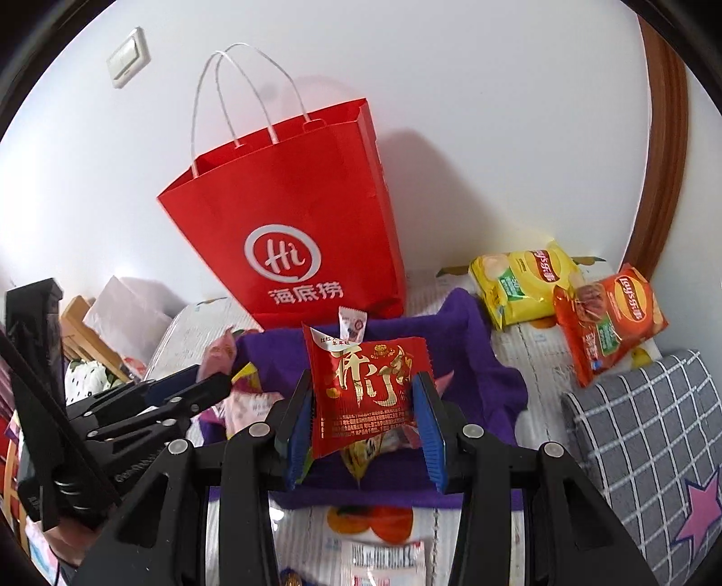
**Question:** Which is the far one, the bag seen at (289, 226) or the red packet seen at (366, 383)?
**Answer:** The bag.

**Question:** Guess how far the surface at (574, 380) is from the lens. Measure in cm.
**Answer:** 25.0 cm.

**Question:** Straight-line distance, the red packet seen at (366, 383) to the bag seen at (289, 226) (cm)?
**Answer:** 19.2 cm.

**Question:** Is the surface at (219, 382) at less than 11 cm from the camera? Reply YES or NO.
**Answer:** NO.

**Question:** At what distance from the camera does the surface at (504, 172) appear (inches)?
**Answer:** 12.3 in.

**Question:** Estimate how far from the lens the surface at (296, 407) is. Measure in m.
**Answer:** 0.085 m.

